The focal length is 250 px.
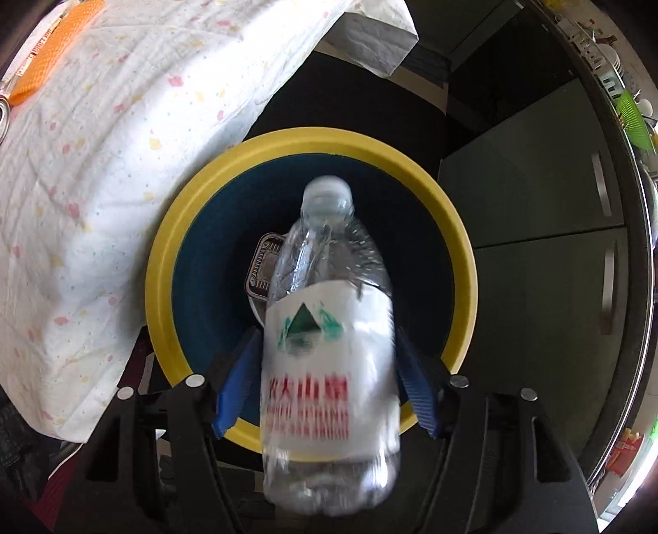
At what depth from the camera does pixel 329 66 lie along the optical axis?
2.709 feet

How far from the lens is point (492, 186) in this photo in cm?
53.4

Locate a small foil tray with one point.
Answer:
(263, 267)

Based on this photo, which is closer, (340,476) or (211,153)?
(340,476)

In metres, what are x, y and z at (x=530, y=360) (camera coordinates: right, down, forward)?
(0.353, 0.159, 0.309)

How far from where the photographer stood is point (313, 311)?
92 millimetres

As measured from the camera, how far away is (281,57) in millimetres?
114

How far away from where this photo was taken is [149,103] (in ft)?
0.216

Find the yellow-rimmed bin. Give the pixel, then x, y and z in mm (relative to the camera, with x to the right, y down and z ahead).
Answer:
[313,138], at (-7, -71, 125)

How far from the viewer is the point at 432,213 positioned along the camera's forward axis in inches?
6.40

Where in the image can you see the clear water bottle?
[329, 370]

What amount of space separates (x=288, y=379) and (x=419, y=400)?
5.0 cm

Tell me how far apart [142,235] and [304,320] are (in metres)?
0.089

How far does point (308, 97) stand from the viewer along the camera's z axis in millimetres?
791

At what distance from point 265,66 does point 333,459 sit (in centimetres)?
18.9

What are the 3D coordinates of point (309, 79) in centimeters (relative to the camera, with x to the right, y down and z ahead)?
(-6.9, -75.3, 79.9)

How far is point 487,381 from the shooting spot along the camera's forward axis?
38.7 cm

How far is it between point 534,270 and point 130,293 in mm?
562

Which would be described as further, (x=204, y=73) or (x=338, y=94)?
(x=338, y=94)

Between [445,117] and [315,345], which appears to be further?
[445,117]
